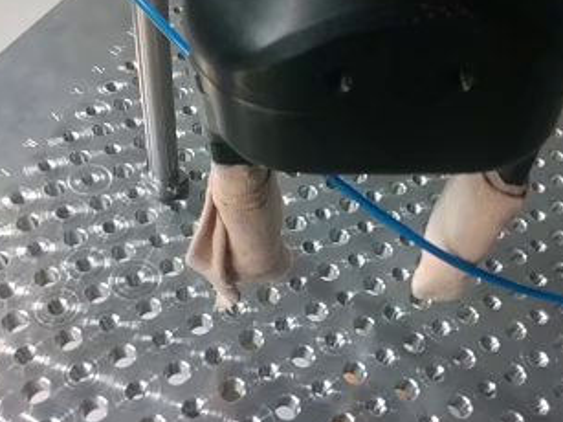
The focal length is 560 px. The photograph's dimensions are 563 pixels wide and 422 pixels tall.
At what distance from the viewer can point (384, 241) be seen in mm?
245

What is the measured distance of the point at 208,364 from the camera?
0.20 m

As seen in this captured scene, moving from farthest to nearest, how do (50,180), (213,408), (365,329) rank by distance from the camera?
(50,180) > (365,329) > (213,408)

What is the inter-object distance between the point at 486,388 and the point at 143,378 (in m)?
0.13

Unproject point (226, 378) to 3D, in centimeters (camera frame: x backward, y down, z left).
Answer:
(-19.8, 5.9, 1.9)

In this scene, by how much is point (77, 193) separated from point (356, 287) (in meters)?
0.12

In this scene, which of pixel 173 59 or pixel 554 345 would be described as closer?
pixel 554 345

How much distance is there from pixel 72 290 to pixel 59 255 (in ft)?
0.06

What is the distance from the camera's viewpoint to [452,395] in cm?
20.1

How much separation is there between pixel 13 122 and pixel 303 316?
0.16 m

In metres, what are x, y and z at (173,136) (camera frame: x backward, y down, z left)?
(-0.230, -0.030, 0.043)

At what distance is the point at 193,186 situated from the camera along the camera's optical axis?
25.5cm

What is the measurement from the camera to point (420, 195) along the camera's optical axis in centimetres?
26.6

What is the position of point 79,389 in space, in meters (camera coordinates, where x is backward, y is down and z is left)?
(-0.192, 0.060, 0.067)

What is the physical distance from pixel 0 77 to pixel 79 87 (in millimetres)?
37

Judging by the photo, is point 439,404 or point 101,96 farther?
point 101,96

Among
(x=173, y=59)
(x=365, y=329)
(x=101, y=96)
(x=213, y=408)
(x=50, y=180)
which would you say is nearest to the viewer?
(x=213, y=408)

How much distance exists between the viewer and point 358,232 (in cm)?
24.7

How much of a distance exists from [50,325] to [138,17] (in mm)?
111

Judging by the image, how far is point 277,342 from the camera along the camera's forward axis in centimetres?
20.9

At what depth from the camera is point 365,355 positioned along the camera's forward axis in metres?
0.21

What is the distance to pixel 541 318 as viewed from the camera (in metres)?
0.23

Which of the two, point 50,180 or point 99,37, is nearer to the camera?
point 50,180
